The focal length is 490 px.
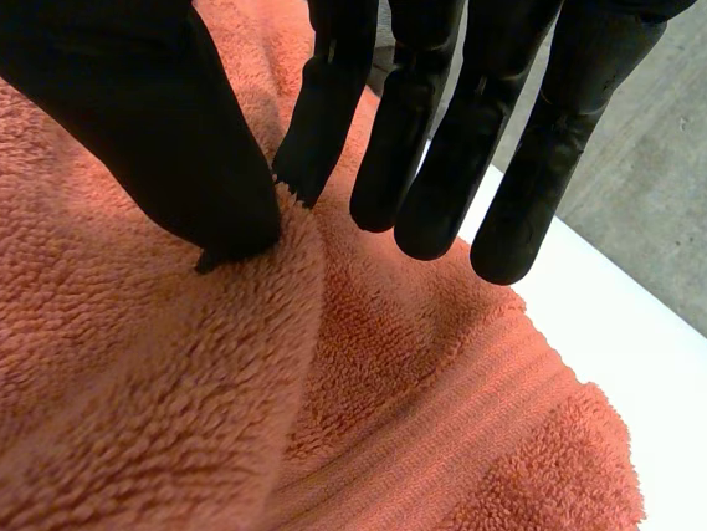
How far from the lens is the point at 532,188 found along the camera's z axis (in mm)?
116

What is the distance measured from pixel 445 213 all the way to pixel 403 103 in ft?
0.111

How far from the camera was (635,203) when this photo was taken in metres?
0.526

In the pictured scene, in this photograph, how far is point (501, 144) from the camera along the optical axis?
61.3 centimetres

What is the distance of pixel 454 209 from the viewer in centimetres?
12.5

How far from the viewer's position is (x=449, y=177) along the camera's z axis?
0.125 metres

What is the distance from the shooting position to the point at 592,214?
0.554 m

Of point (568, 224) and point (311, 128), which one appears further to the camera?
point (568, 224)

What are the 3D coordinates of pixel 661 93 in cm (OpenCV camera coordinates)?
(31.9, -17.7, 50.4)

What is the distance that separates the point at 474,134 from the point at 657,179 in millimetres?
486

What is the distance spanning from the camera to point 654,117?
20.05 inches

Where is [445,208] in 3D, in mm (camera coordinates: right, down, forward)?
(23, -14, 125)

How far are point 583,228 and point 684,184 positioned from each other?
0.346 feet

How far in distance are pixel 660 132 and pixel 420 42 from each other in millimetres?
490

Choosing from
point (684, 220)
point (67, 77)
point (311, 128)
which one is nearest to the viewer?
point (67, 77)

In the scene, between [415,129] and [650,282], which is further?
[650,282]

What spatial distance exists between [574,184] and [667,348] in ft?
0.796

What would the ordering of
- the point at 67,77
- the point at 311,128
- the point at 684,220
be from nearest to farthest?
the point at 67,77 → the point at 311,128 → the point at 684,220

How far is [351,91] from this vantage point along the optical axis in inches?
5.45

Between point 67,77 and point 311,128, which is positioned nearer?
point 67,77

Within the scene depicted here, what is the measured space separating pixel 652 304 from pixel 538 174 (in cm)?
45.6

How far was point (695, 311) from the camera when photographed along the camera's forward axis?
498mm

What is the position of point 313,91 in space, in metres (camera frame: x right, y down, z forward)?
(-0.011, -0.048, 0.135)
